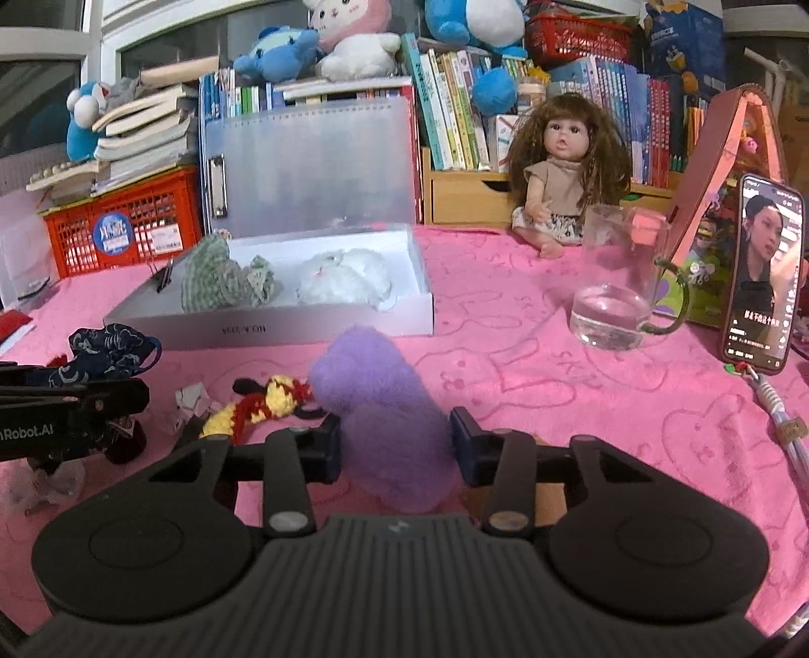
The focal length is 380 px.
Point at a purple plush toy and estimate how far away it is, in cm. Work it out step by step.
Location: (384, 405)
Endpoints: (328, 346), (437, 506)
Size in pixels = sqrt((437 - 328)^2 + (506 - 346)^2) = 194 px
True size: about 7.2 cm
Depth = focal length * true size / size in pixels = 380 * 7.2 / 194 = 14.1 cm
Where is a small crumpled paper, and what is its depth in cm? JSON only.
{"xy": [189, 399], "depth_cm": 20.0}
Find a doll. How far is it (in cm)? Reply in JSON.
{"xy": [558, 171], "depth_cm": 46.7}
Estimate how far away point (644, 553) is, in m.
0.04
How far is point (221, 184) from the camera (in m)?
0.50
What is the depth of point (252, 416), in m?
0.20
